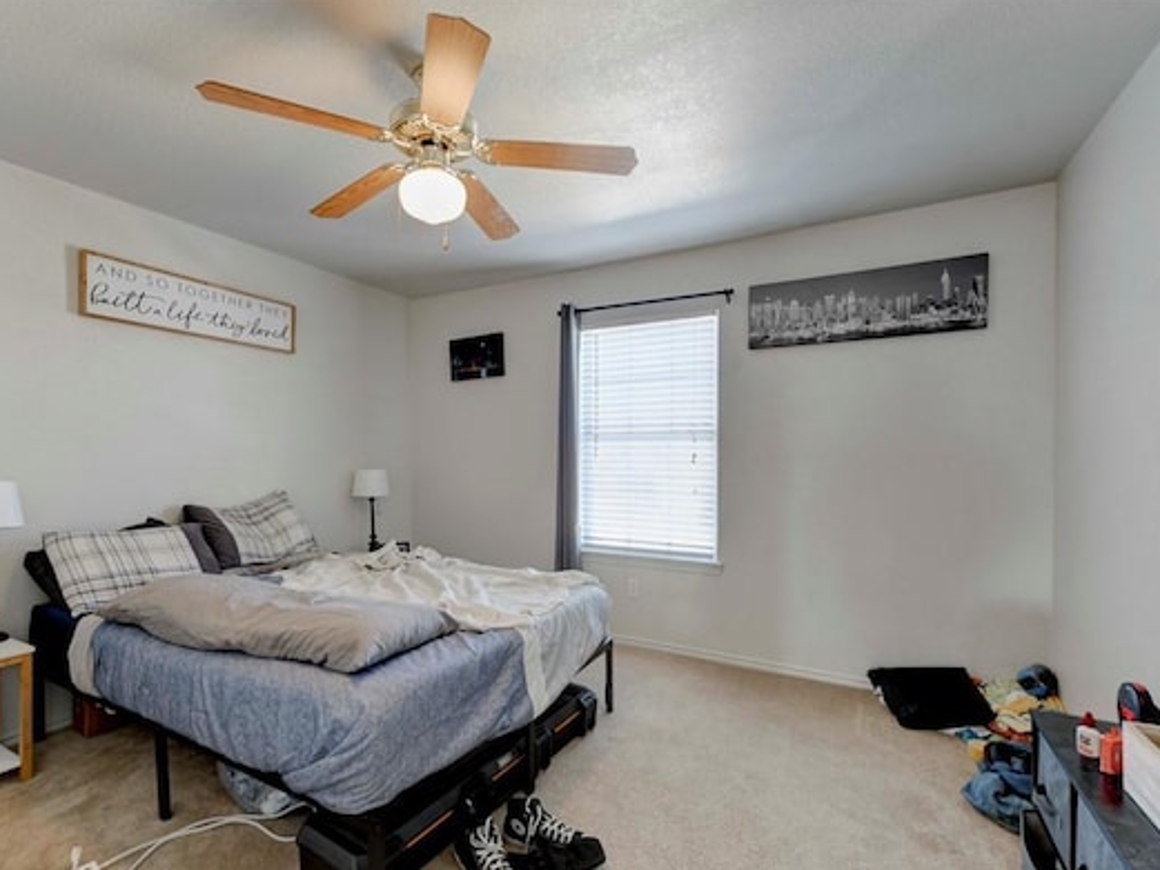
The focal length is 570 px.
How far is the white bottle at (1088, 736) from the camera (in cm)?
130.2
